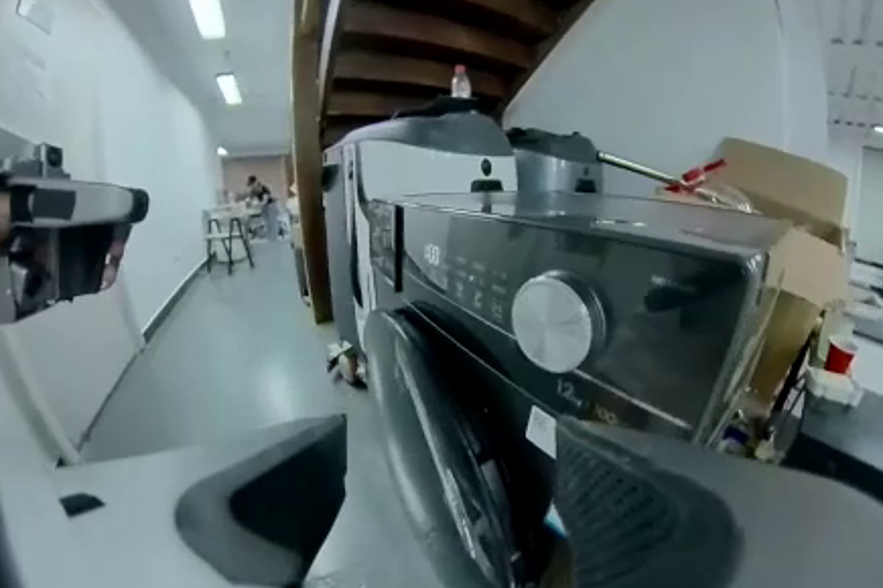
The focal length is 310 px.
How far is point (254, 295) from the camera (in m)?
2.389
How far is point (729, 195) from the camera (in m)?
0.693
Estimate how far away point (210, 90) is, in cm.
306.3
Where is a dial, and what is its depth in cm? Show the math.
Position in the image: (559, 321)
Opposite edges: (536, 275), (581, 366)
Size in pixels = √((581 − 536)² + (366 − 275)²) = 102 px
Actual size ≈ 6.4 cm
Depth = focal length × actual size / size in pixels = 310 × 6.4 / 102 = 19.5 cm
